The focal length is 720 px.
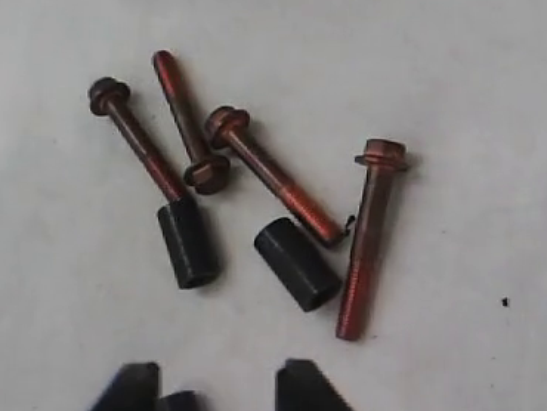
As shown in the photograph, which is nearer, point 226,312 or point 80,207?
point 226,312

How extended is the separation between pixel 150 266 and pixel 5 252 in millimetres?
79

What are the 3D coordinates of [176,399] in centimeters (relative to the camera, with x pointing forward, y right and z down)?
(26.7, -3.6, 7.2)

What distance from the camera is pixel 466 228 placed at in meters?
0.246

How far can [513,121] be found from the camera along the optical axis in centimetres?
24.7

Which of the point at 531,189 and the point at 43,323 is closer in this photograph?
the point at 531,189

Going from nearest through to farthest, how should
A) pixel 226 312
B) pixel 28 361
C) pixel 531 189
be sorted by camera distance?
pixel 531 189 < pixel 226 312 < pixel 28 361

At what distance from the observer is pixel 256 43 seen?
29.2 centimetres

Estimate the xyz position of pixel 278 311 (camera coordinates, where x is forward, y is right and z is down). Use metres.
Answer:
(0.265, 0.002, 0.039)

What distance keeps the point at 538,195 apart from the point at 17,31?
0.248m

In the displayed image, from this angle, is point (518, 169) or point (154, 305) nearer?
point (518, 169)

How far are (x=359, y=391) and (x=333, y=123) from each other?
9.6 cm

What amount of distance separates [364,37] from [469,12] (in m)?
0.037

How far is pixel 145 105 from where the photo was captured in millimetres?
307

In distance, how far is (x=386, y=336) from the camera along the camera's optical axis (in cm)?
24.9

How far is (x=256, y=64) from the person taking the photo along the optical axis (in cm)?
29.0

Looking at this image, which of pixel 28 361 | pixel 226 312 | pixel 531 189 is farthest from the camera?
pixel 28 361

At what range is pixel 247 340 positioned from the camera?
0.879 ft

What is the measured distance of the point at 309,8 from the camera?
0.285m

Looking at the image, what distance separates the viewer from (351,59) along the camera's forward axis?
274mm

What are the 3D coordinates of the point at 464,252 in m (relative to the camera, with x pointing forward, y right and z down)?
(0.244, 0.062, 0.015)

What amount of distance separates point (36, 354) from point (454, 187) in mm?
185
